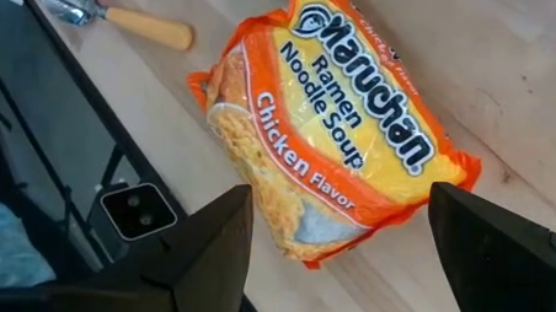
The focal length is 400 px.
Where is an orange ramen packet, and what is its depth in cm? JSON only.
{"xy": [340, 146], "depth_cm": 18.3}
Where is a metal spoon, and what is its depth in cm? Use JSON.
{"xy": [69, 0], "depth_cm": 34.6}
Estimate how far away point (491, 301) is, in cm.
7.8
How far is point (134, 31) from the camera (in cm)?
31.4
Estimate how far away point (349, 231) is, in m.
0.19
